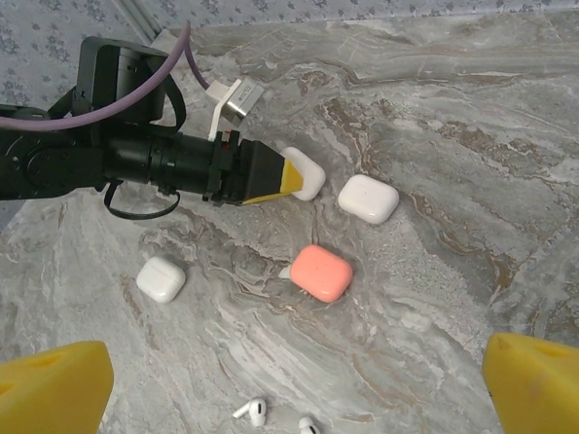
The pink case at (321, 272) appears at a camera distance of 36.2 cm.
The camera is separated from the surface at (529, 23) by 44.9 cm.
The direct distance between the pink case at (321, 272) and the surface at (529, 23) works out to 39.7 cm.
Comparing the surface at (491, 62) and the surface at (482, 235), the smaller distance from the camera belongs to the surface at (482, 235).
The camera sees the surface at (522, 430) at a depth of 8.1 cm.
The surface at (264, 255) and the surface at (38, 257) differ in depth, and the closer of them is the surface at (264, 255).
